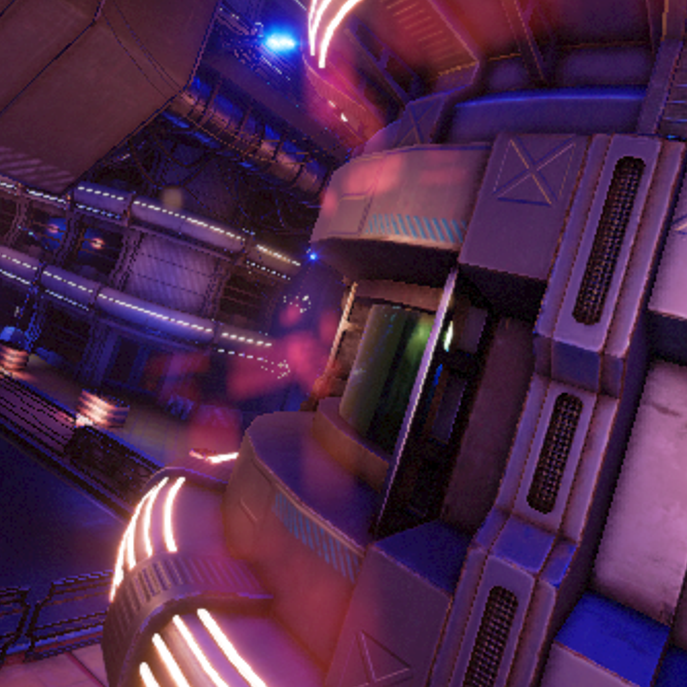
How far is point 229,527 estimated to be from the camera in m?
5.06

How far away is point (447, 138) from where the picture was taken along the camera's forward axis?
4.12 meters

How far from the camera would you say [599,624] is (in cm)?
325

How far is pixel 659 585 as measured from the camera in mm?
3382

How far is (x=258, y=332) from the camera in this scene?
35.8 metres

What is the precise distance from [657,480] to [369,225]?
87.6 inches

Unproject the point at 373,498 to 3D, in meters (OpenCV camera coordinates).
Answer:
(0.18, 0.95, 4.33)

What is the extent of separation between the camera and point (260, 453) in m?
5.00

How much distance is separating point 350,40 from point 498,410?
2.97m

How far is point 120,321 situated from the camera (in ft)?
101

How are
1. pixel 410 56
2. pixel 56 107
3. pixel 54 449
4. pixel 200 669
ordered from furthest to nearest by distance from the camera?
pixel 54 449 → pixel 56 107 → pixel 410 56 → pixel 200 669

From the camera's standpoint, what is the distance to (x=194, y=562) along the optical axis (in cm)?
422

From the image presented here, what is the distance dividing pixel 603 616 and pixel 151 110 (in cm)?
1548

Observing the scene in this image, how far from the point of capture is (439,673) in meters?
3.15

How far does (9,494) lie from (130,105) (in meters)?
10.2

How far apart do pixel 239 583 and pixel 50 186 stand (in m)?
15.6

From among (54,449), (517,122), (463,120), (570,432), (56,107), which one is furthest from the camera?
(54,449)

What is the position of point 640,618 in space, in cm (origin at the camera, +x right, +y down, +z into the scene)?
(141, 127, 337)

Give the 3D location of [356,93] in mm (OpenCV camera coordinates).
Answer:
(113, -2178, 5467)

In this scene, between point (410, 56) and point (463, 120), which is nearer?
point (463, 120)

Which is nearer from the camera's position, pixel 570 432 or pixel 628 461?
pixel 570 432

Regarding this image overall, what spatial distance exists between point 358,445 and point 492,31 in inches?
115

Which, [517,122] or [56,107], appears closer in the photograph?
[517,122]
